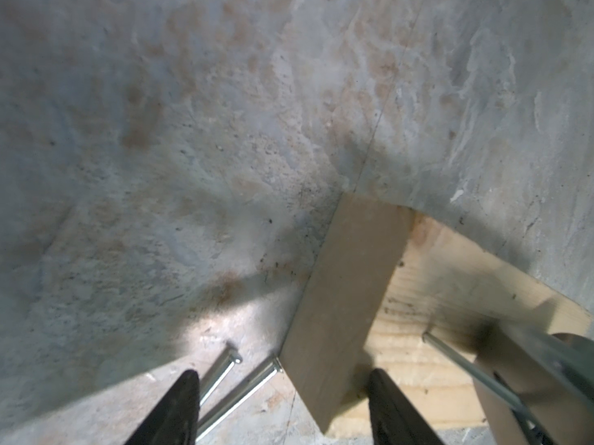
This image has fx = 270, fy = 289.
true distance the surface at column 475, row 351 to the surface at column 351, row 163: 97 mm
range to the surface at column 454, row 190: 159 mm
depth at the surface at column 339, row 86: 110 mm
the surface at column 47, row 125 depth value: 70 mm
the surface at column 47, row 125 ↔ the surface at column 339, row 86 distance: 96 mm
